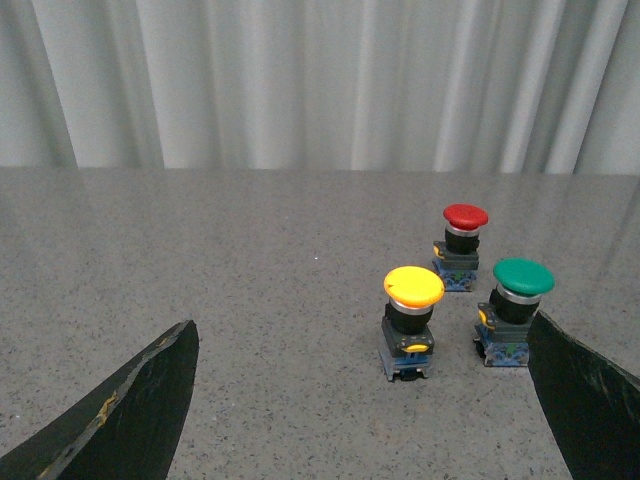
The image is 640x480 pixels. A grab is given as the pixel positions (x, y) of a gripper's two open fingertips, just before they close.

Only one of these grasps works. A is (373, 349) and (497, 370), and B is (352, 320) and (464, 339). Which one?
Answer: B

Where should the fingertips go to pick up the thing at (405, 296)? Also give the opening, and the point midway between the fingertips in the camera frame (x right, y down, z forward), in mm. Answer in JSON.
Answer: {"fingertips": [[365, 311], [453, 327]], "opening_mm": 60, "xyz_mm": [61, 50, 273]}

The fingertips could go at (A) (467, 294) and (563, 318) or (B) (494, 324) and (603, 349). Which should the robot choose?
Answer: A

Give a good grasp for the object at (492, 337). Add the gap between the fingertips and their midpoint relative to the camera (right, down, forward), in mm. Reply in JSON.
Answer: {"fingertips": [[470, 293], [560, 321]], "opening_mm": 60, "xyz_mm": [139, 44, 284]}

